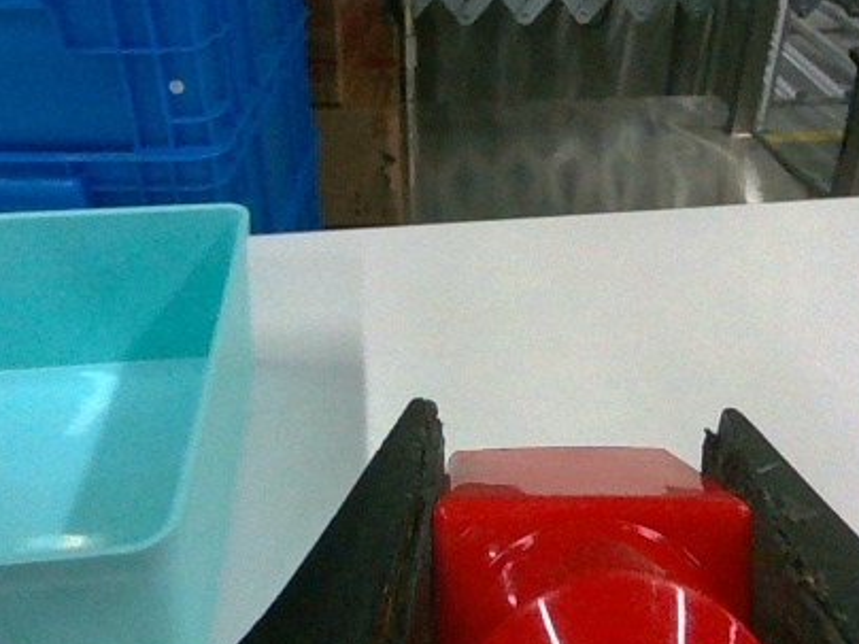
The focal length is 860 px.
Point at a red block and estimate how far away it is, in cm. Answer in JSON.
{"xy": [590, 564], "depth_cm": 7.6}
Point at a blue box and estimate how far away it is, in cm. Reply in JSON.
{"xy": [22, 387], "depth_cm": 48.6}
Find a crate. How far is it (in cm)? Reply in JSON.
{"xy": [98, 39], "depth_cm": 61.2}
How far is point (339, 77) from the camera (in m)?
1.075
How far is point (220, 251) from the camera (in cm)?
47.7
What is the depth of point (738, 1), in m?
1.615
